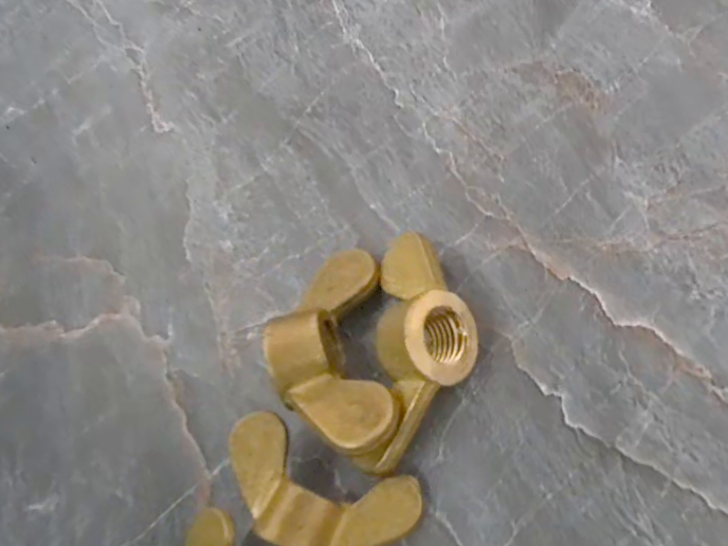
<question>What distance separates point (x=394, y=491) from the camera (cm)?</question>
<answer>14.2</answer>
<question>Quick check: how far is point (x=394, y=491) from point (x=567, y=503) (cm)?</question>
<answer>3.4</answer>
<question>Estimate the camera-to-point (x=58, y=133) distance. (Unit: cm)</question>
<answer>22.8</answer>
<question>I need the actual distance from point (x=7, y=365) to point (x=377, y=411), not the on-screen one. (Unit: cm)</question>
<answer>10.6</answer>
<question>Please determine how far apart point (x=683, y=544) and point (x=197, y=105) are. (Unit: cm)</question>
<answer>16.2</answer>
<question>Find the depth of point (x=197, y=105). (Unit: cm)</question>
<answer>21.3</answer>
